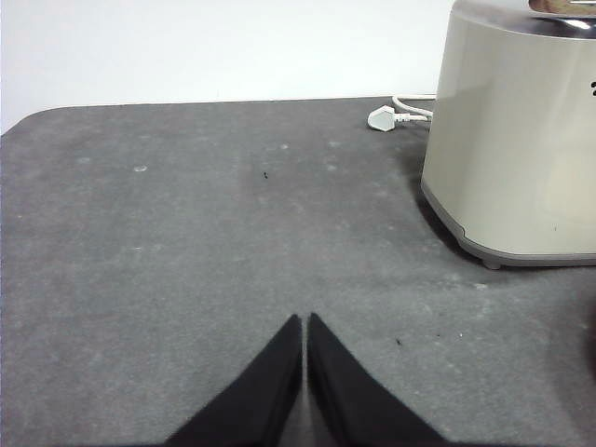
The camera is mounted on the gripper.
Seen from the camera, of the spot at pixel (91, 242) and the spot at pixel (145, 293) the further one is the spot at pixel (91, 242).
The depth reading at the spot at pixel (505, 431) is 0.224 meters.
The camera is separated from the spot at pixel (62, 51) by 0.638 meters.
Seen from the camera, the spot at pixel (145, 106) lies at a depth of 0.688 meters.
